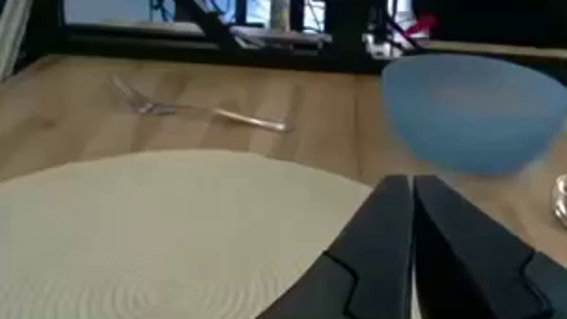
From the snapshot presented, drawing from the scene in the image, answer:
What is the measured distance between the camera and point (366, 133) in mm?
587

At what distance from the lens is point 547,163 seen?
53.6 centimetres

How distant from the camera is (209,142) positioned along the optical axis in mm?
556

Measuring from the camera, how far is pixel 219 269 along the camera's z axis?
392 millimetres

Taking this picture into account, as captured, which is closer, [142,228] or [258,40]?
[142,228]

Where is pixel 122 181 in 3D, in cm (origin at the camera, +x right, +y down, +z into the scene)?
(-12.0, 1.6, 48.5)

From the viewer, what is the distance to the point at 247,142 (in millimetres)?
557

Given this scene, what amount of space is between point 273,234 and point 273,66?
14.40 inches

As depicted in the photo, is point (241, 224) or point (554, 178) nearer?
point (241, 224)

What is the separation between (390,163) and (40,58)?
456 mm

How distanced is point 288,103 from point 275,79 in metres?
0.08

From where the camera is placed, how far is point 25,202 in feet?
1.49

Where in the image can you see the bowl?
(476, 109)

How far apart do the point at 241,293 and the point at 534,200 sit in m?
0.25

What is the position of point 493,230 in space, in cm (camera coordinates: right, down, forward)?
(2.8, 1.0, 8.0)

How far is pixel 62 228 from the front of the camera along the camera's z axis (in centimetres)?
42.7

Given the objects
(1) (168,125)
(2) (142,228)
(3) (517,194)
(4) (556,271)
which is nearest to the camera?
(4) (556,271)

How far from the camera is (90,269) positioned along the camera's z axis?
1.276 ft
